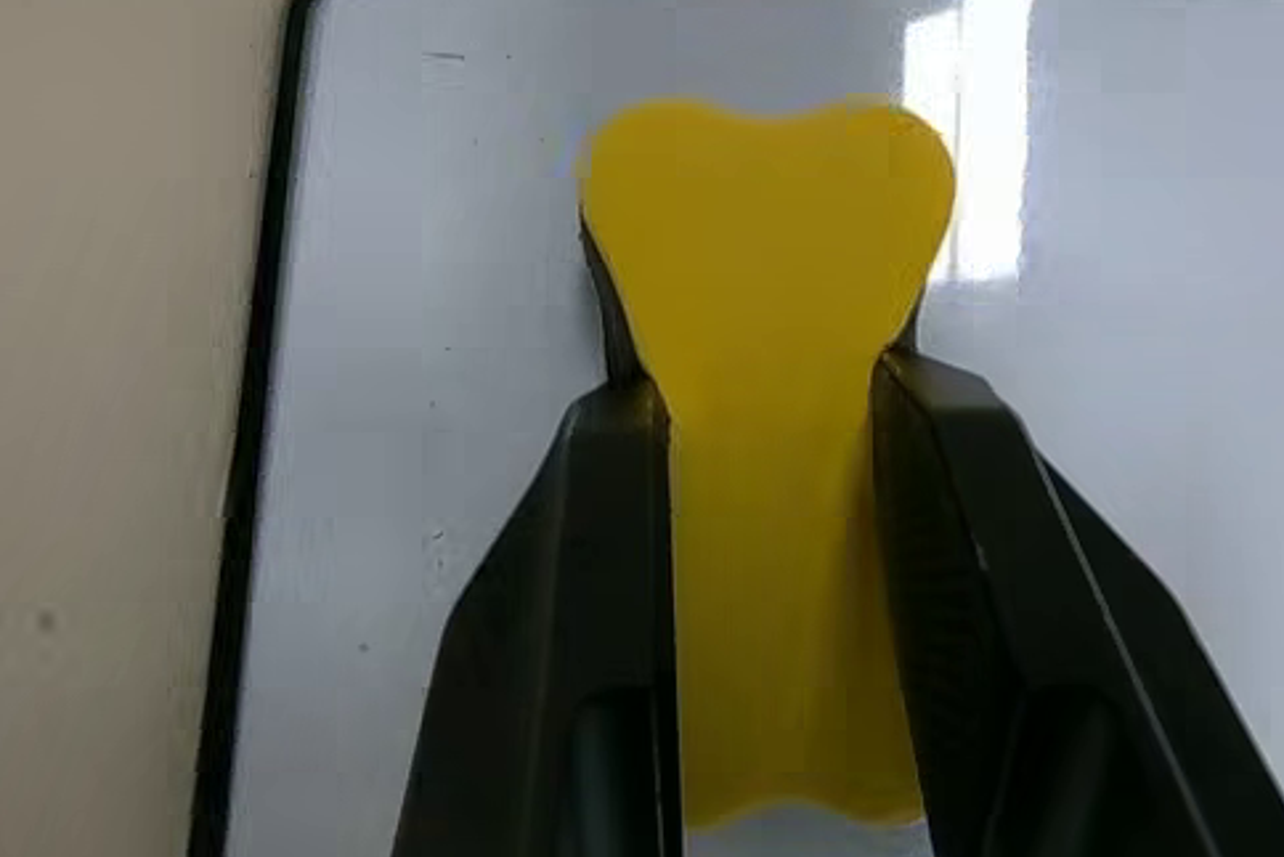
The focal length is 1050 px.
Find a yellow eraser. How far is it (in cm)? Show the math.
Location: (762, 277)
Opposite edges: (768, 118), (768, 802)
Size in the image = 802 − 118 = 684 px
Actual size ≈ 6.2 cm
Distance from the camera = focal length × actual size / size in the image = 1050 × 6.2 / 684 = 9.5 cm
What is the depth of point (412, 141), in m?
0.12
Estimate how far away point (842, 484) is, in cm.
9.4
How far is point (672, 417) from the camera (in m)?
0.10
